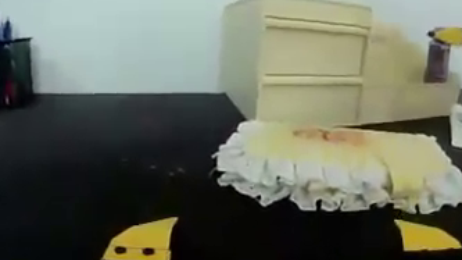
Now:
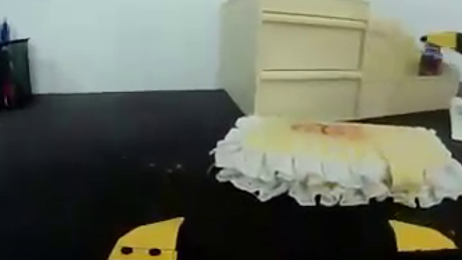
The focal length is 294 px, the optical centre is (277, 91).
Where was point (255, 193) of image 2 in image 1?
[257, 198]
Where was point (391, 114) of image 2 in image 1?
[392, 120]
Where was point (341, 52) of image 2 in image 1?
[344, 57]
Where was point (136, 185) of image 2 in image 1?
[138, 188]
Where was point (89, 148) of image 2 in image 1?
[90, 149]
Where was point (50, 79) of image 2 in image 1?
[51, 79]
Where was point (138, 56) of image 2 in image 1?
[140, 58]
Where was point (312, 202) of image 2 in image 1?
[313, 207]
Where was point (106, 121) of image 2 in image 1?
[107, 123]
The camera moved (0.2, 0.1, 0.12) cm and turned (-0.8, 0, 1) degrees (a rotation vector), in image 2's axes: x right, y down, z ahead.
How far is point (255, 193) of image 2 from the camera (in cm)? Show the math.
In image 1: (257, 198)
Lens distortion: too large to triangulate
Depth by eye: about 18.2 cm
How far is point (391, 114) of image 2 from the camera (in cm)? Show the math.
In image 1: (392, 120)
Lens distortion: too large to triangulate
Depth by eye: about 37.9 cm
